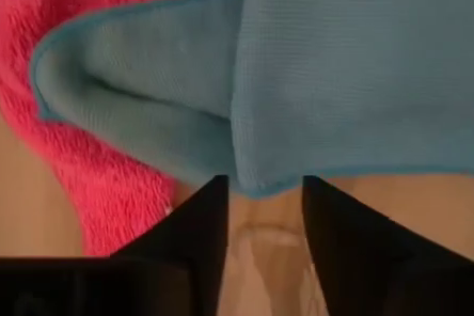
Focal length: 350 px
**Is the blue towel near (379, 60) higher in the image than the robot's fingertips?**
yes

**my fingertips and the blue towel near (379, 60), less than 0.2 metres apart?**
yes

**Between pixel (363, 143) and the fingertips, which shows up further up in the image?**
pixel (363, 143)

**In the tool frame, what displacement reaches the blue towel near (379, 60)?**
right: 0.045 metres, up: 0.036 metres, forward: 0.044 metres

